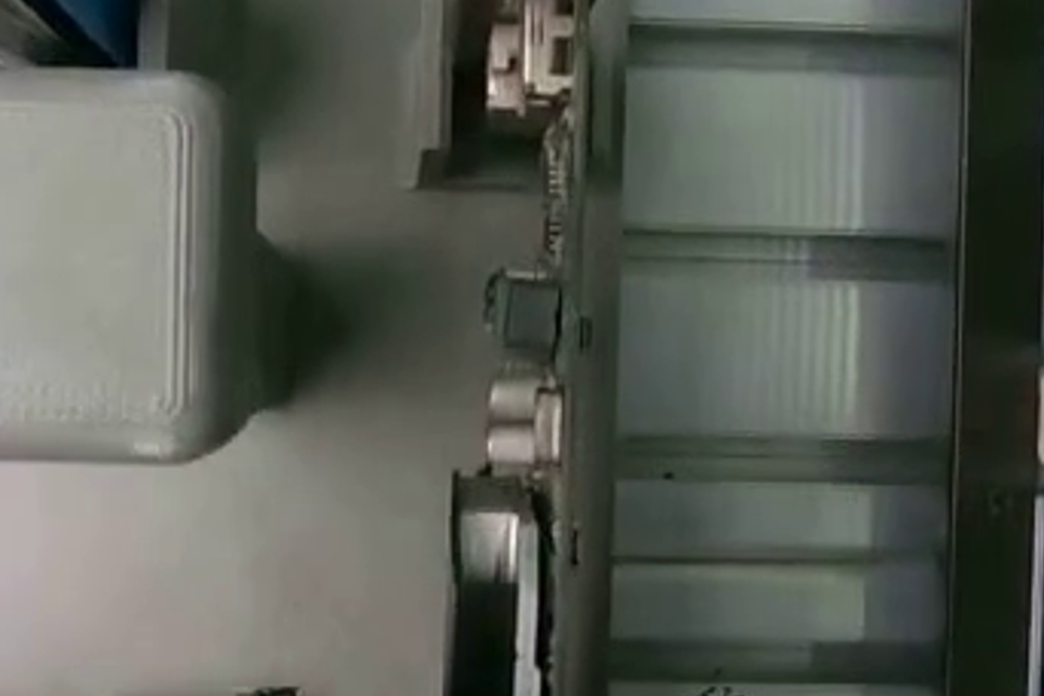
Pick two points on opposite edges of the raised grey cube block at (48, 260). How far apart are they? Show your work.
Real size ~ 2.8 cm
Edges: (48, 71), (48, 459)
Size in pixels = 459 - 71 = 388 px
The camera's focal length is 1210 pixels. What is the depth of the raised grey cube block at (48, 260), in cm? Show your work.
Distance from the camera = focal length * real size / size in pixels = 1210 * 2.8 / 388 = 8.7 cm
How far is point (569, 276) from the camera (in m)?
0.15
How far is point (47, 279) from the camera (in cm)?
8.6
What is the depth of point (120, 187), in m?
0.09
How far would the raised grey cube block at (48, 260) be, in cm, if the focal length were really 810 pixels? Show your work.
Distance from the camera = focal length * real size / size in pixels = 810 * 2.8 / 388 = 5.8 cm
